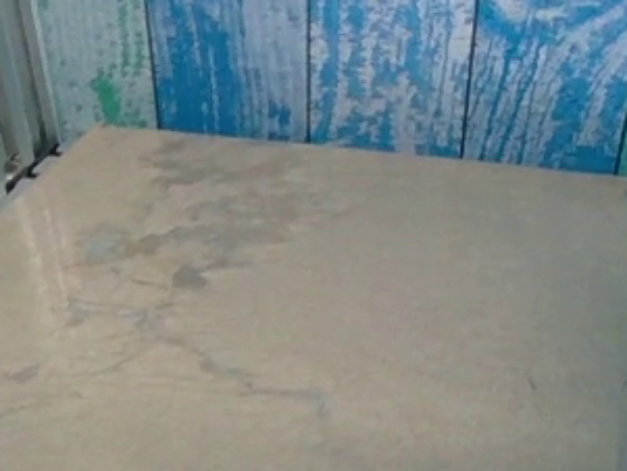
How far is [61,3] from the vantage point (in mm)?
507

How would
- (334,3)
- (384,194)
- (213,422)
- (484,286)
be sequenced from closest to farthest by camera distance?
(213,422) → (484,286) → (384,194) → (334,3)

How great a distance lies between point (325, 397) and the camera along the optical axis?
0.990 feet

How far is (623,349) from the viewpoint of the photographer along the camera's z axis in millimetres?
322

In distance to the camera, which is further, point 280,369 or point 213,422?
point 280,369

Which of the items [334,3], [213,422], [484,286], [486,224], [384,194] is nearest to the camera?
[213,422]

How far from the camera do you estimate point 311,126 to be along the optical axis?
1.674 ft

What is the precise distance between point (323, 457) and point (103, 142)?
0.28 m

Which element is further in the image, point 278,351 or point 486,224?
point 486,224

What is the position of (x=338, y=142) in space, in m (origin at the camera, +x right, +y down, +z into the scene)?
(0.017, -0.057, 0.511)

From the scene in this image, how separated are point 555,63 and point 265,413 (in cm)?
28.0

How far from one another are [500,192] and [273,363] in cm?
18.6

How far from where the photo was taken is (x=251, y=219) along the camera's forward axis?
16.40 inches

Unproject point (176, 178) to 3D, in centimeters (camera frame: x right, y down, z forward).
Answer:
(-7.2, -3.0, 45.7)

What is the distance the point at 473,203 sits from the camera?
432 millimetres

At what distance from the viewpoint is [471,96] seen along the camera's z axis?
0.48 metres

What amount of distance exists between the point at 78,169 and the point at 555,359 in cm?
27.8

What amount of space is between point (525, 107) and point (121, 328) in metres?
0.27

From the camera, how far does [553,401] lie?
0.30 m

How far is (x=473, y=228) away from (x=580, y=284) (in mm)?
67

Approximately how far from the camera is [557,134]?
1.570 feet

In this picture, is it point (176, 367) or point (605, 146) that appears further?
point (605, 146)

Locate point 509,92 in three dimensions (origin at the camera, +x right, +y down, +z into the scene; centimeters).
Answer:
(11.5, -8.4, 47.3)
